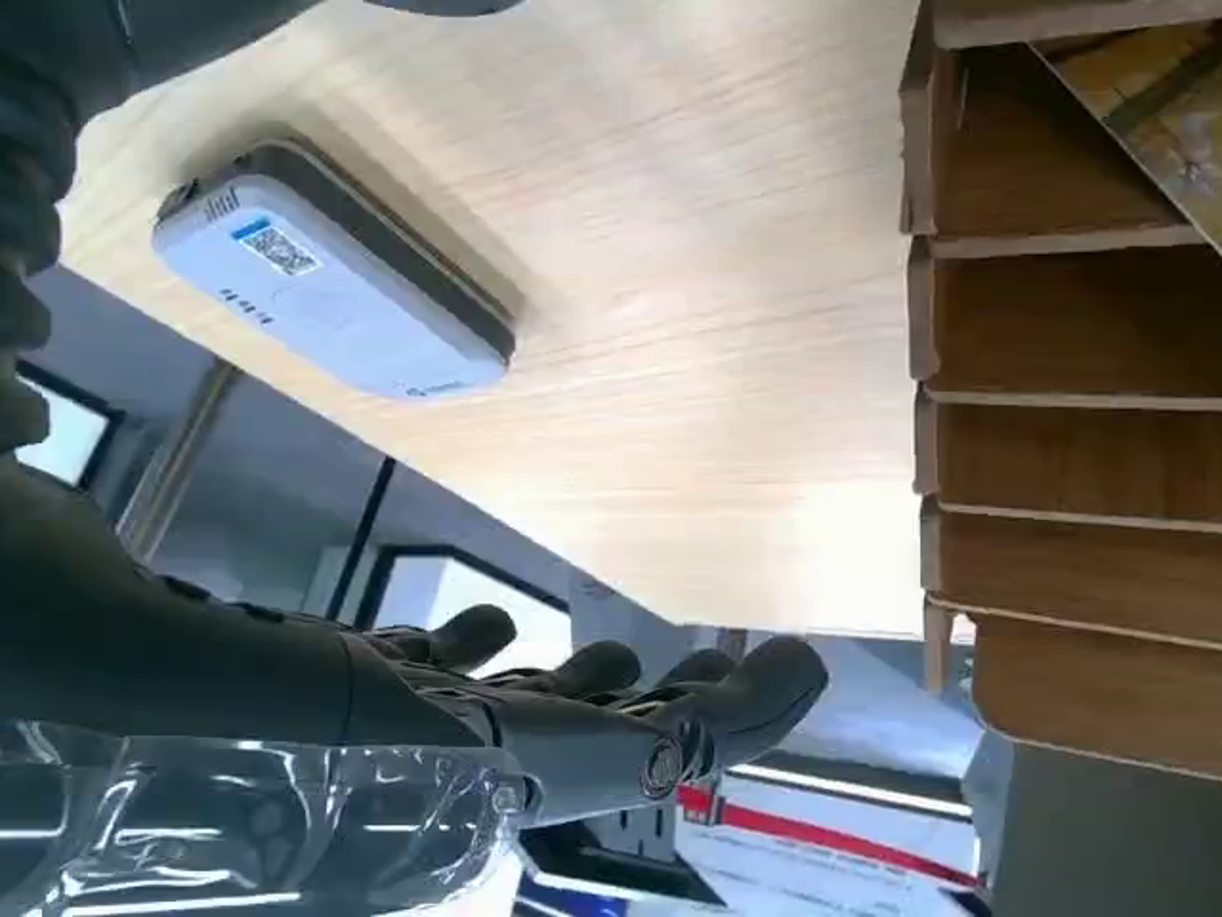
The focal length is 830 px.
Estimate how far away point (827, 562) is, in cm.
52.5
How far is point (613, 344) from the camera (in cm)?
33.6
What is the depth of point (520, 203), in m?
0.272
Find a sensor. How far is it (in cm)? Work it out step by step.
Pixel: (335, 287)
Edges: (196, 180), (495, 379)
Span in pixels = sqrt((495 - 196)**2 + (379 - 180)**2) = 359 px
Real span ~ 12.3 cm
Distance from the camera = focal length * real span / span in pixels = 830 * 12.3 / 359 = 28.4 cm
